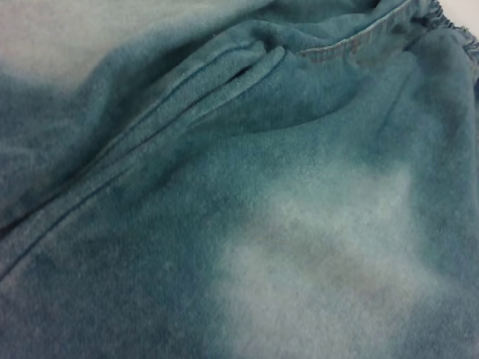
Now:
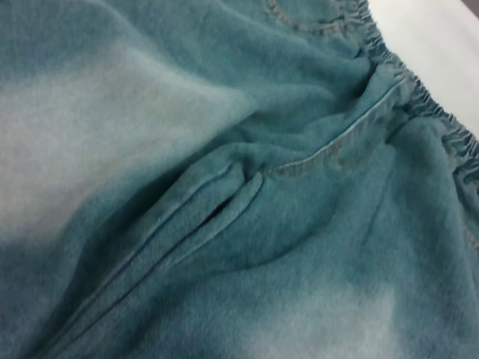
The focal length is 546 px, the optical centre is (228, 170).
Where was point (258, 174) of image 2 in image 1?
[280, 47]
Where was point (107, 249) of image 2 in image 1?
[133, 99]
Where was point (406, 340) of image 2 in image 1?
[420, 217]
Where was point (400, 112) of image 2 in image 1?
[418, 26]
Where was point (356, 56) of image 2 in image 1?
out of view
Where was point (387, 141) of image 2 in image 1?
[406, 49]
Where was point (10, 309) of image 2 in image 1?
[42, 136]
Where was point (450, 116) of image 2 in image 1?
[463, 28]
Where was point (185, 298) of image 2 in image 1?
[209, 147]
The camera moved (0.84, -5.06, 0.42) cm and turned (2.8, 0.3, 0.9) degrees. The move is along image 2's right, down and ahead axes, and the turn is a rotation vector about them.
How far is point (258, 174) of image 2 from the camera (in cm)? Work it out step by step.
In image 1: (280, 47)
Lens distortion: small
Corrected for the turn = (280, 47) rotated by (-2.8, -0.3, -0.9) degrees = (275, 74)
Parallax in y = 74 - 174 = -100 px
Pixels from centre = 74 - 170 = -96 px
Depth = (focal length * move down - pixels from centre * move ahead) / parallax = (546 * (-5.06) - (-96) * 0.42) / (-100) = (-2762.76 - (-40.32)) / (-100) = -2722.44 / (-100) = 27.2 cm
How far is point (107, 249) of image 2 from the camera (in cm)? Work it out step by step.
In image 1: (133, 99)
Lens distortion: small
Corrected for the turn = (133, 99) rotated by (-2.8, -0.3, -0.9) degrees = (130, 127)
Parallax in y = 127 - 249 = -122 px
Pixels from centre = 127 - 170 = -43 px
Depth = (focal length * move down - pixels from centre * move ahead) / parallax = (546 * (-5.06) - (-43) * 0.42) / (-122) = (-2762.76 - (-18.06)) / (-122) = -2744.7 / (-122) = 22.5 cm
